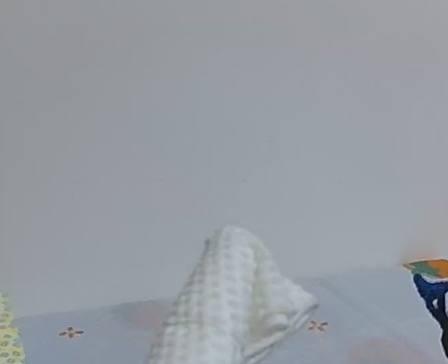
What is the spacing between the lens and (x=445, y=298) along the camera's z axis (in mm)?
160

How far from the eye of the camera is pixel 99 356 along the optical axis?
283mm

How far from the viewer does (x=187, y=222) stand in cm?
38.5

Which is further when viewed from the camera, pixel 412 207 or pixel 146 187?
pixel 412 207

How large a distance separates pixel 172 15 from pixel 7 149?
181 millimetres

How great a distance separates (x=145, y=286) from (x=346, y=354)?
19.6 cm

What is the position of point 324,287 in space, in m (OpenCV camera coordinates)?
(0.109, 0.109, 0.426)

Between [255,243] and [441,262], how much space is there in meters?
0.49

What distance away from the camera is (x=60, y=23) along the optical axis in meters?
0.31

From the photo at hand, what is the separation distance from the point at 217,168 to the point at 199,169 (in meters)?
0.02

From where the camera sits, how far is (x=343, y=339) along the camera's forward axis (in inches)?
12.49

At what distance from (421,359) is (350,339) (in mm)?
64

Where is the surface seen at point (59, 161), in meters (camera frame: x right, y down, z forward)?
(-0.137, -0.022, 0.333)

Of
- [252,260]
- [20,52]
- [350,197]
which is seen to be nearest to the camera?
[252,260]

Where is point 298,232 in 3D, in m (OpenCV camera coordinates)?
(0.079, 0.052, 0.434)

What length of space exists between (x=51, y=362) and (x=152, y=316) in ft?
0.35

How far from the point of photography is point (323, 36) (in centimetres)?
40.4

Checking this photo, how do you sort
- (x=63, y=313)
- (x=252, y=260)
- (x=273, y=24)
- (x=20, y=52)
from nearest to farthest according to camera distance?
(x=252, y=260)
(x=20, y=52)
(x=63, y=313)
(x=273, y=24)

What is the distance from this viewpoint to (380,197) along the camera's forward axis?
47.0 cm

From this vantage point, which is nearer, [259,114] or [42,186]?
[42,186]

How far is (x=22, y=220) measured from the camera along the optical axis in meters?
0.33

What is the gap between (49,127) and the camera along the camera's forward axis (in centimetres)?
32.5

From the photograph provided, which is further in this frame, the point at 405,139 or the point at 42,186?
the point at 405,139
